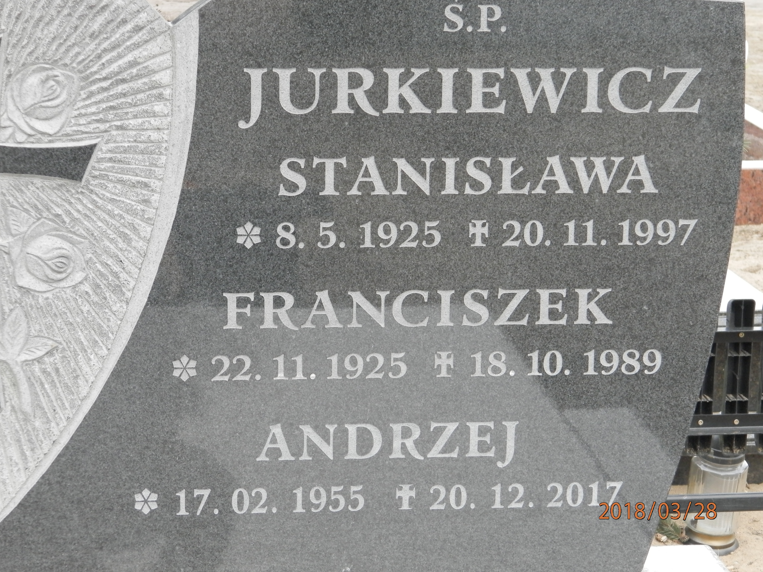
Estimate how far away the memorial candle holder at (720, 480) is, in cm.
393.9
